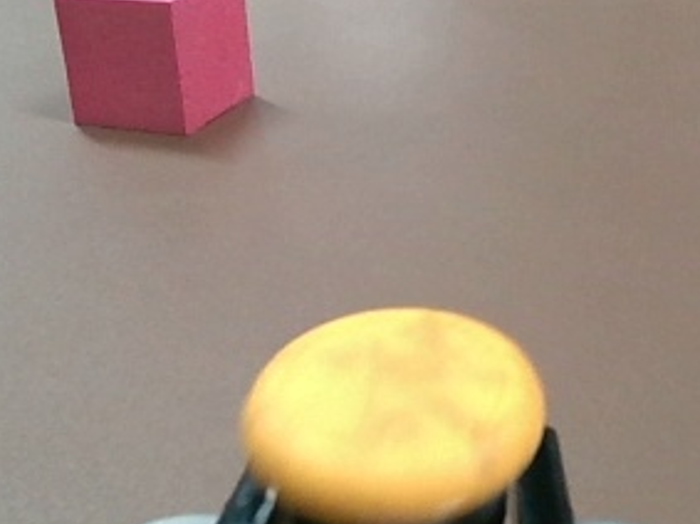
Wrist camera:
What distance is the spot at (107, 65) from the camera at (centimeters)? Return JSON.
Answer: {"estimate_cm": 41.7}
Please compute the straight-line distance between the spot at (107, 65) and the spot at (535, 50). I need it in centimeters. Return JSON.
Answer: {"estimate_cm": 22.3}
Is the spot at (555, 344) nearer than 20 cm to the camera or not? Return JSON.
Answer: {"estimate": false}
